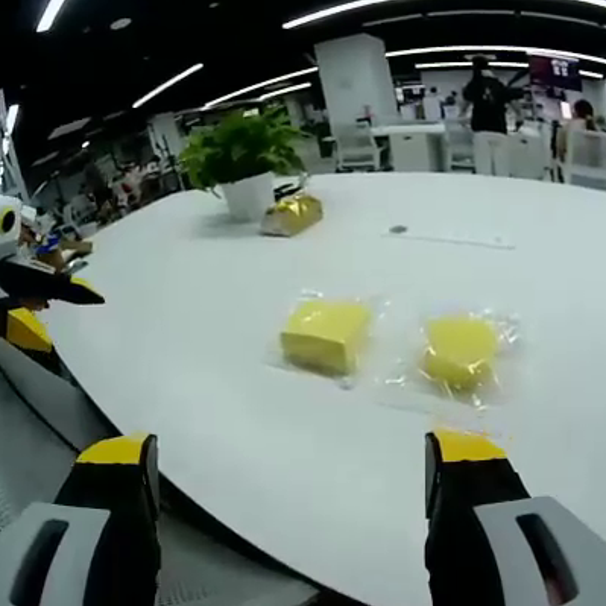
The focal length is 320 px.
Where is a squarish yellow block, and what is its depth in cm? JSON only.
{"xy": [324, 336], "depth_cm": 34.6}
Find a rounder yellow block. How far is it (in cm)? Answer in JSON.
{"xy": [462, 344], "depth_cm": 28.3}
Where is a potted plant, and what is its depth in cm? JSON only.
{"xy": [239, 154], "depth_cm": 70.2}
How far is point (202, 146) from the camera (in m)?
0.80
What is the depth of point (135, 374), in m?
0.41
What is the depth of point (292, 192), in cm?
105.6
